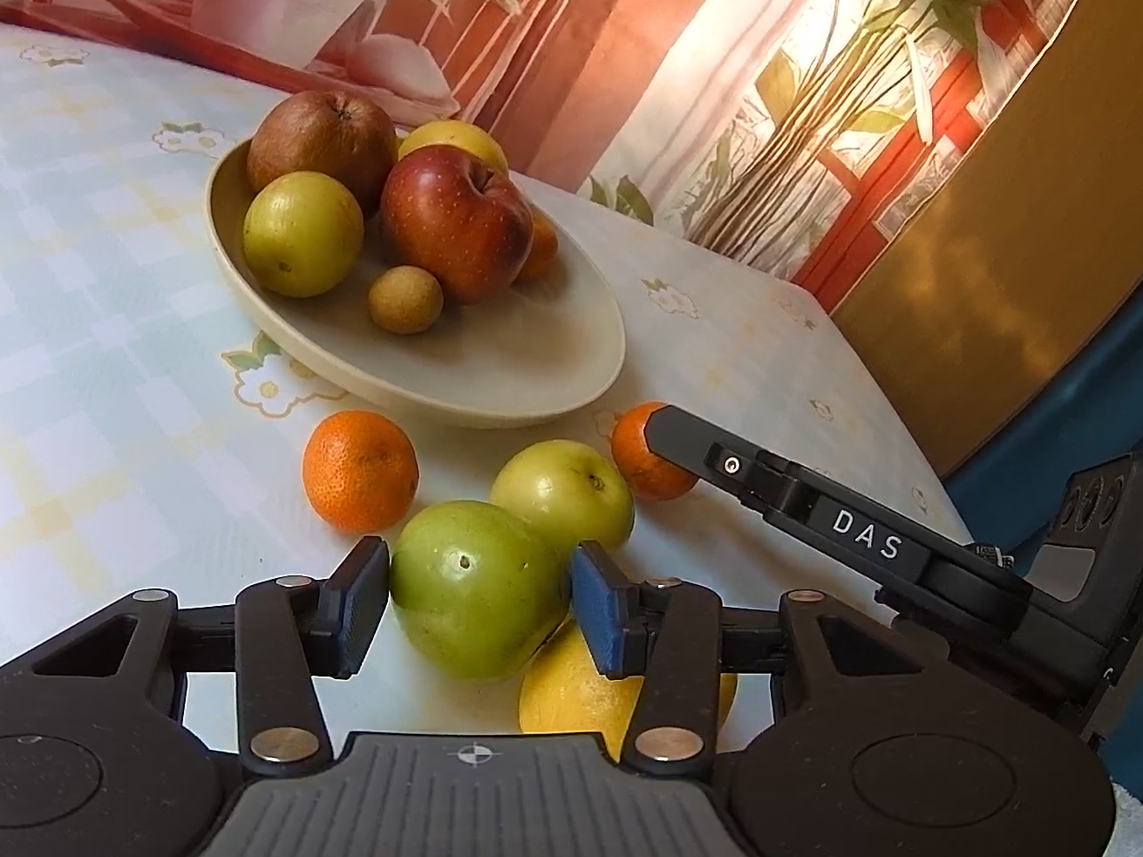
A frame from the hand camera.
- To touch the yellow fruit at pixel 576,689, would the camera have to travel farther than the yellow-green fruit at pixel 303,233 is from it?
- No.
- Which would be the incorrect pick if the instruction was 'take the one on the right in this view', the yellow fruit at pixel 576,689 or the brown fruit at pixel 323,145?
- The brown fruit.
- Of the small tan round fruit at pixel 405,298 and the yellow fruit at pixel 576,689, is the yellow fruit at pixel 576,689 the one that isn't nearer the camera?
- No.
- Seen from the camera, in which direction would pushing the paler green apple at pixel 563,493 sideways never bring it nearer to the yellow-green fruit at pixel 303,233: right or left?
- Right.
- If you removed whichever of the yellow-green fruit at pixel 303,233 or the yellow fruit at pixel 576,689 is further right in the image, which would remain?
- The yellow-green fruit.
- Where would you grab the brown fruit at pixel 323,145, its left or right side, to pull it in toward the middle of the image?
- Right.
